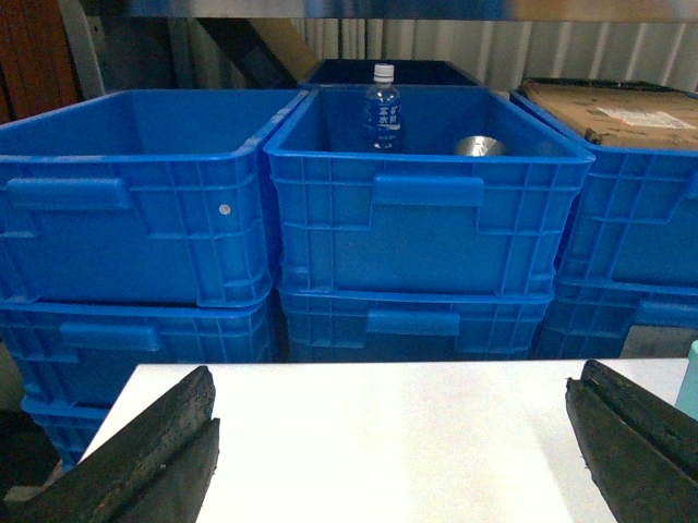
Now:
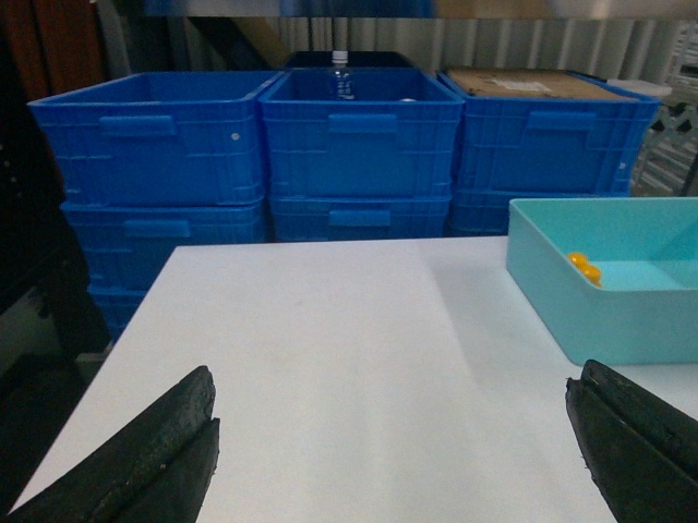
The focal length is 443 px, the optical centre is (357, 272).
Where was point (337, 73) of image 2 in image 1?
[379, 95]
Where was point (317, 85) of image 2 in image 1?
[353, 110]
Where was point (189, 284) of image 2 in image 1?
hidden
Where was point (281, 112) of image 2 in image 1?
[300, 171]
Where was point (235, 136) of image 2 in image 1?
[224, 210]
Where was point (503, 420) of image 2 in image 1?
out of view
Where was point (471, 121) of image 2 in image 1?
[593, 183]
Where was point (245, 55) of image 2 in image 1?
[263, 63]
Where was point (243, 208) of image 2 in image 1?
[237, 313]
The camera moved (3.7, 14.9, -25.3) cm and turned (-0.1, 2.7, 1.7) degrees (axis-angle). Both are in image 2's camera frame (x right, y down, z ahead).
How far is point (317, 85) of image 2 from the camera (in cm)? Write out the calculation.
Same point in image 1: (353, 110)
Lens distortion: small
Corrected for the turn = (353, 110) rotated by (0.1, -2.7, -1.7) degrees = (327, 109)
Disparity in y = 109 - 85 = 24 px
Pixels from centre = 109 - 272 = -163 px
Depth = (focal length * move down - pixels from centre * move ahead) / disparity = (443 * 14.9 - (-163) * (-25.3)) / 24 = (6600.7 - 4123.9) / 24 = 2476.8 / 24 = 103.2 cm
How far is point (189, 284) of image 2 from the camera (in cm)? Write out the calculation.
Same point in image 1: hidden, so can't triangulate
Estimated depth ≈ 60.8 cm
